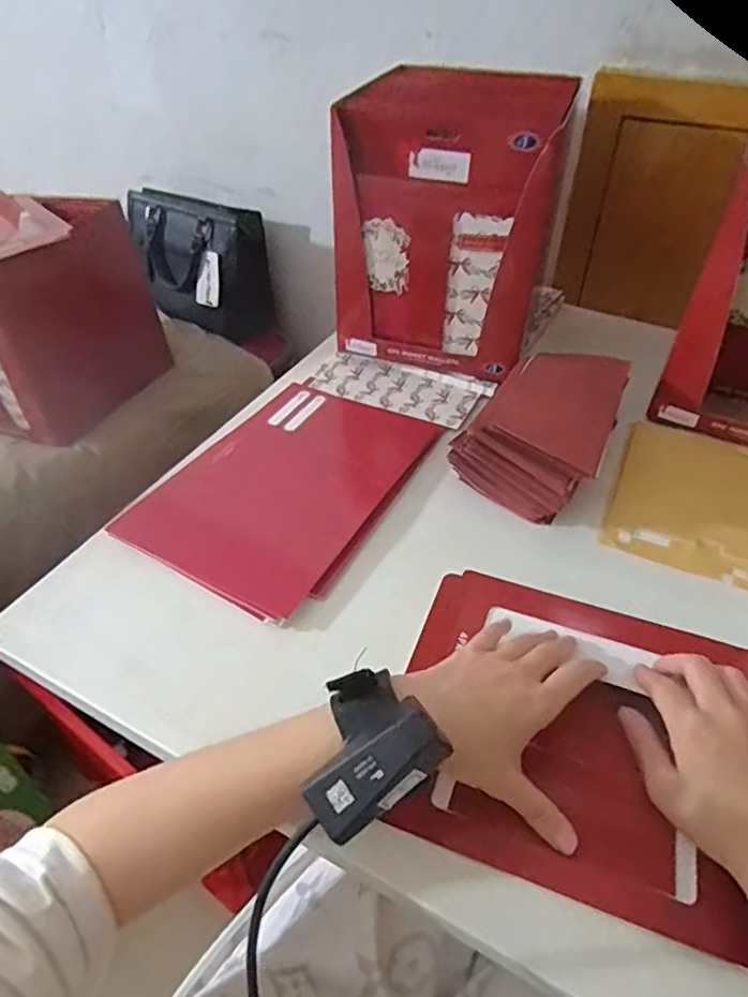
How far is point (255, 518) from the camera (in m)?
0.559
